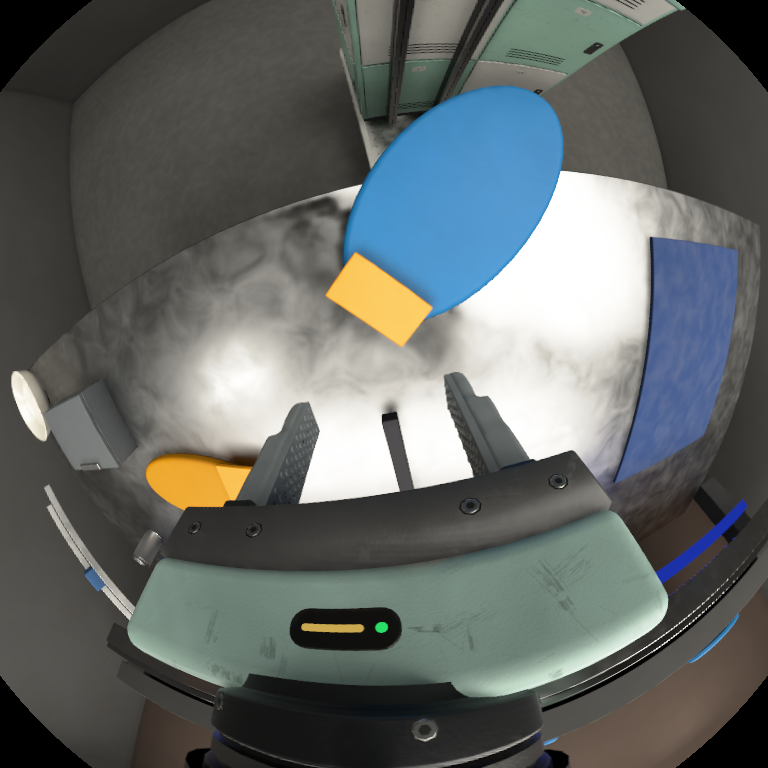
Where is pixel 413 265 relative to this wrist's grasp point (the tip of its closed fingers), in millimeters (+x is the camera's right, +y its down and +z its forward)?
(31, -123, 107)

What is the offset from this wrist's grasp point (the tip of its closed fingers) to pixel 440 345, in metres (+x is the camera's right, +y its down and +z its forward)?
(0.066, -0.054, 0.169)

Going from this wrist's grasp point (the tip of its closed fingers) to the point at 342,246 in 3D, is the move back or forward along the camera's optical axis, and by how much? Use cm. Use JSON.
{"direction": "forward", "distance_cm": 12.1}

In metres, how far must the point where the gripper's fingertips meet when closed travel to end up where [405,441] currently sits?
0.236

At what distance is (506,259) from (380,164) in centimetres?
15.3

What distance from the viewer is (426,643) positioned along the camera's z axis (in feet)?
0.101

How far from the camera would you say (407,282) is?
0.266 metres

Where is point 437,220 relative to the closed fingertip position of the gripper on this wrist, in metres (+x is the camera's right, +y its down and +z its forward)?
(0.053, -0.164, 0.088)

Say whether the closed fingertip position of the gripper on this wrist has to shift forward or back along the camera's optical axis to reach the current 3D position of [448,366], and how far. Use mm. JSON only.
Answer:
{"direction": "forward", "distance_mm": 180}

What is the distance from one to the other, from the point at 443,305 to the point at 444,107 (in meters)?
0.210

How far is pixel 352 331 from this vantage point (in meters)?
0.313

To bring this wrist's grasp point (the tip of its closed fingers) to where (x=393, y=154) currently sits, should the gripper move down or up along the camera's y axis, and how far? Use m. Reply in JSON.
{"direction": "up", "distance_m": 0.224}

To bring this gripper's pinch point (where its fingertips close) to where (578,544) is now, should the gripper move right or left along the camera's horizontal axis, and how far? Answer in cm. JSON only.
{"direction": "right", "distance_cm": 3.7}

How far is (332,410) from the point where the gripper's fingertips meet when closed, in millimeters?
213

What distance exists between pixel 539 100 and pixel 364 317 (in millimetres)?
319

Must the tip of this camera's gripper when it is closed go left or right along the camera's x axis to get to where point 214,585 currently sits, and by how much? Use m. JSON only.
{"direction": "left", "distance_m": 0.033}

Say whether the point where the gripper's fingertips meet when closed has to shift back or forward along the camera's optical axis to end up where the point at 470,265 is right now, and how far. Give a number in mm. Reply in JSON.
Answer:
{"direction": "forward", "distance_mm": 106}

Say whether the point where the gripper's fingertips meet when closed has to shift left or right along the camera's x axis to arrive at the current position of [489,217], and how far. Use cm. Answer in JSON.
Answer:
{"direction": "right", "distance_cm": 10.5}

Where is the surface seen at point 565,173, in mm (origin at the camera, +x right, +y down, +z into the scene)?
(211, -245, 228)

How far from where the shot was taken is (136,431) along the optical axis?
372mm
